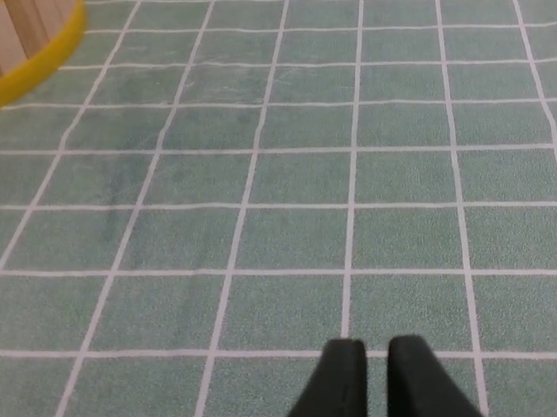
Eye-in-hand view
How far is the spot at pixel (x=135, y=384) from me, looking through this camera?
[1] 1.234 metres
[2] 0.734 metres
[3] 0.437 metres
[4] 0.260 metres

[4] 0.260 metres

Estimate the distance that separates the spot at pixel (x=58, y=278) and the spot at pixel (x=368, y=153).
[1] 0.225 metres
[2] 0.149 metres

[2] 0.149 metres

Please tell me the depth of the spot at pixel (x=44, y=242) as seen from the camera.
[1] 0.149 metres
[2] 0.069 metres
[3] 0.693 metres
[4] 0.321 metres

[4] 0.321 metres

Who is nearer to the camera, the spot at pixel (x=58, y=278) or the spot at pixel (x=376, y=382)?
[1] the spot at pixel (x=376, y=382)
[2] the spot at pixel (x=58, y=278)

[1] the spot at pixel (x=376, y=382)

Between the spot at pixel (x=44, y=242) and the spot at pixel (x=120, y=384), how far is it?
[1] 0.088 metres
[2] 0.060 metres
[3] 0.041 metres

[1] 0.088 metres

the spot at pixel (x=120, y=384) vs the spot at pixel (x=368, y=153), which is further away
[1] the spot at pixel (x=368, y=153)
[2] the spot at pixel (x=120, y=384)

[1] the spot at pixel (x=368, y=153)

